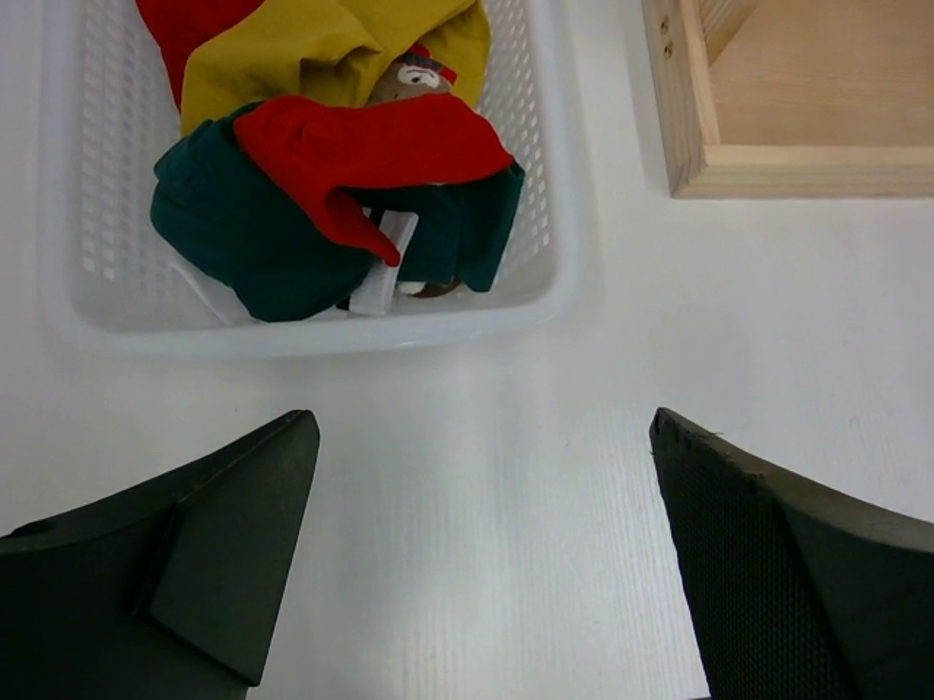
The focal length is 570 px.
Operator: how far till the fingertips are even with the mustard yellow sock near x=337, y=50
A rough figure will do. Reply in plain English.
Robot: Only counting the approach direction, the mustard yellow sock near x=337, y=50 is forward of the fingertip plane by 0.24 m.
Operator: Out of the red sock near x=367, y=146 and the dark teal sock near x=250, y=241, which is closer to the end effector? Reply in plain English.
Robot: Out of the red sock near x=367, y=146 and the dark teal sock near x=250, y=241, the TCP is closer to the red sock.
